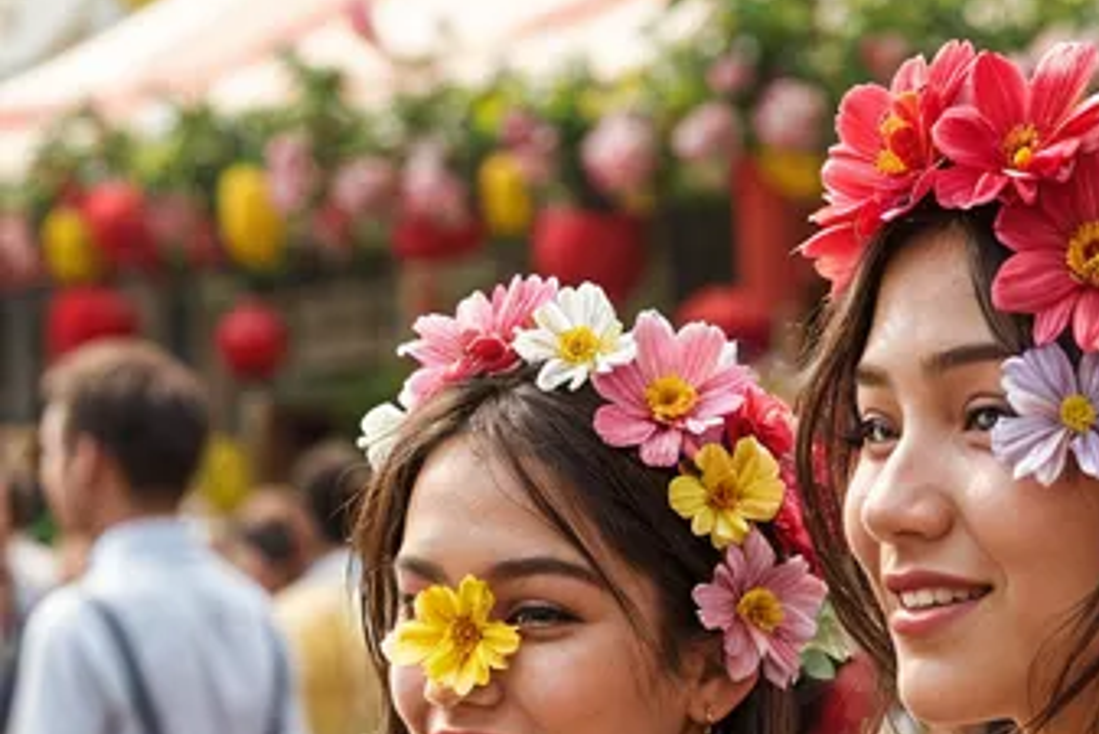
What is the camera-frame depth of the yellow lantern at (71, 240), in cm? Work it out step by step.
Edge pixels: (70, 204), (70, 285)
True size parallel to the image plane ≈ 30.3 cm
Size in the image = 285 - 204 = 81 px
Focal length ≈ 3000 px
Distance = focal length × true size / size in the image = 3000 × 30.3 / 81 = 1122.2 cm
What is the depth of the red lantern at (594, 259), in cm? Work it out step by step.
Edge pixels: (533, 226), (643, 267)
True size parallel to the image plane ≈ 33.6 cm
Size in the image = √((643 - 533)² + (267 - 226)²) = 117 px
Distance = focal length × true size / size in the image = 3000 × 33.6 / 117 = 861.5 cm
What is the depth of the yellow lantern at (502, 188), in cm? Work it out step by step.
Edge pixels: (501, 149), (510, 238)
True size parallel to the image plane ≈ 25.6 cm
Size in the image = √((510 - 501)² + (238 - 149)²) = 89 px
Distance = focal length × true size / size in the image = 3000 × 25.6 / 89 = 862.9 cm
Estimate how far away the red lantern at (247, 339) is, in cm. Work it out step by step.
Edge pixels: (251, 297), (251, 382)
True size parallel to the image plane ≈ 33.6 cm
Size in the image = 382 - 297 = 85 px
Distance = focal length × true size / size in the image = 3000 × 33.6 / 85 = 1185.9 cm
